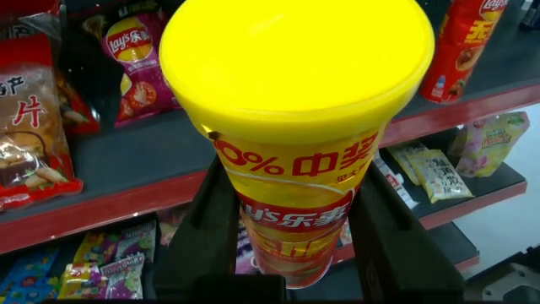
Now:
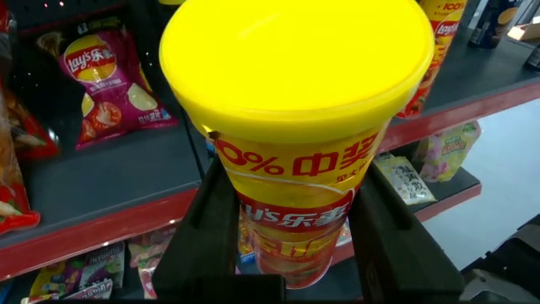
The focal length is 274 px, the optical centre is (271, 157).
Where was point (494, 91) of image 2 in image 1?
out of view
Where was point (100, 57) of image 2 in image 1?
[138, 38]
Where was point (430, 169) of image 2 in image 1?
[468, 163]
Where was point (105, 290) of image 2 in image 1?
[137, 263]
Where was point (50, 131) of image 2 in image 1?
[92, 109]
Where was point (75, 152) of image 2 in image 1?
[114, 129]
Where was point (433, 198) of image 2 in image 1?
[469, 194]
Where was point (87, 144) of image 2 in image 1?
[125, 122]
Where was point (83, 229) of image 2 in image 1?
[120, 197]
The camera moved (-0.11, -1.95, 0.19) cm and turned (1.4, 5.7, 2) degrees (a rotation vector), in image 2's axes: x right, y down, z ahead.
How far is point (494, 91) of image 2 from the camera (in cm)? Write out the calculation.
In image 1: out of view, so can't triangulate
Depth by eye ≈ 54.6 cm
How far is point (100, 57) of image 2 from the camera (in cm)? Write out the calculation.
In image 1: (138, 38)
Lens distortion: small
Corrected for the turn = (138, 38) rotated by (-1.4, -5.7, -2) degrees = (100, 45)
Shift in y = 45 - 57 = -12 px
Pixels from centre = 45 - 157 = -112 px
Depth = (focal length * move down - pixels from centre * move ahead) / shift = (274 * (-1.95) - (-112) * 0.19) / (-12) = (-534.3 - (-21.28)) / (-12) = -513.02 / (-12) = 42.8 cm
